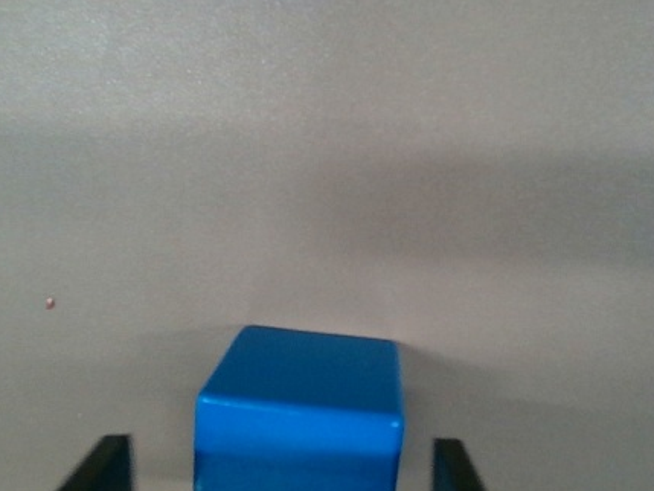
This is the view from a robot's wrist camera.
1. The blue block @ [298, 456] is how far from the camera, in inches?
Around 5.3in.
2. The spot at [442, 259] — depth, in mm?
Around 170mm.
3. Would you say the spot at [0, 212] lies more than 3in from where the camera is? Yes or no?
Yes.
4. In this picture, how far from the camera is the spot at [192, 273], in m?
Around 0.180m.
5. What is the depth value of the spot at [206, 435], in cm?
Around 13.5cm.
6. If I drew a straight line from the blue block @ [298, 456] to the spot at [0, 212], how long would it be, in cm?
Around 12.2cm.
